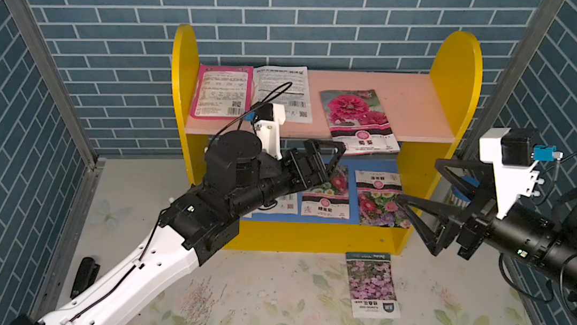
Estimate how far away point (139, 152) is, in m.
1.256
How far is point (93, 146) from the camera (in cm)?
124.1
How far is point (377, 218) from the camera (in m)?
0.914
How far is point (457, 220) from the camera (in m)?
0.412
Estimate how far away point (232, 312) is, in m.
0.918
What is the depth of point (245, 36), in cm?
96.6
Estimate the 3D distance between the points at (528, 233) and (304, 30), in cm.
71.2
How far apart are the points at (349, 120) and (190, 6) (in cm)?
47.5
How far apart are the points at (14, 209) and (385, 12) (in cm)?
97.0
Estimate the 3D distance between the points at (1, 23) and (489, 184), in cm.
99.5
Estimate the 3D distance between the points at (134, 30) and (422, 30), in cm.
69.4
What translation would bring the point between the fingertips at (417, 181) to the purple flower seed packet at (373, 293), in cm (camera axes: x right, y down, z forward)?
6.2, 25.5, 43.2
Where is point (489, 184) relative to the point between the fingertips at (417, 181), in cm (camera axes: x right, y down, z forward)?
8.4, 0.4, -1.5
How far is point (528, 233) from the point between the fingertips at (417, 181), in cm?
13.5
